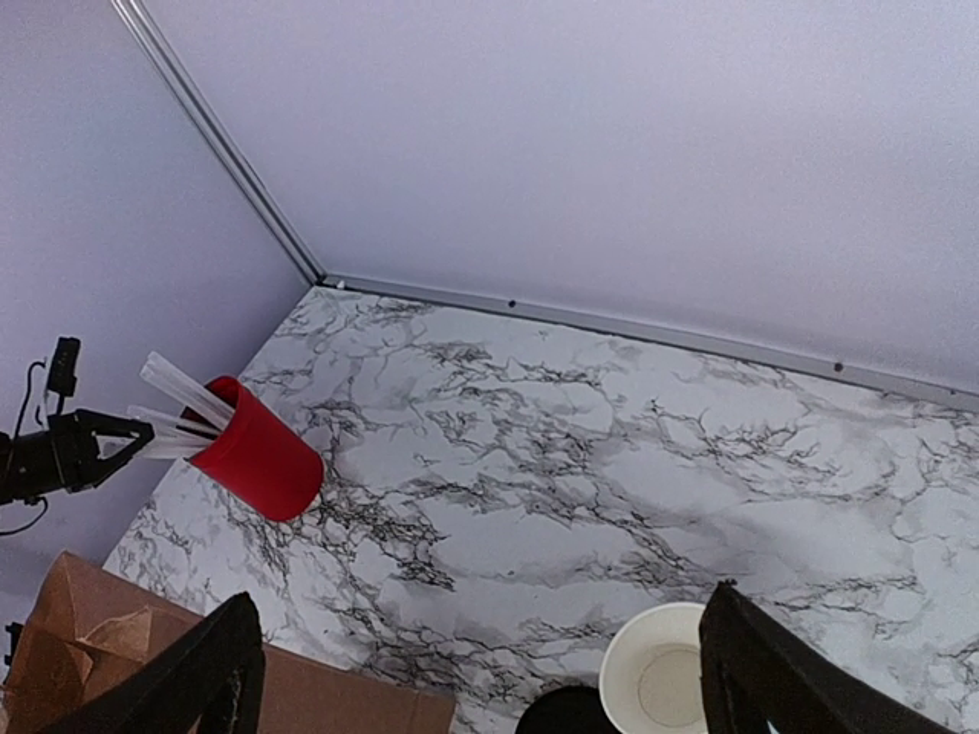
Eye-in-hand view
Is the cup near column 650, row 665 positioned to the left or right of the gripper in this frame?
Answer:
Right.
How much approach distance remains between the fingertips and the cup near column 650, row 665? Round it. Spell it out.
Answer:
Five inches.
in gripper frame, up/down to the cup near column 650, row 665? Round it. Spell it out.
Answer:
Down nine inches.
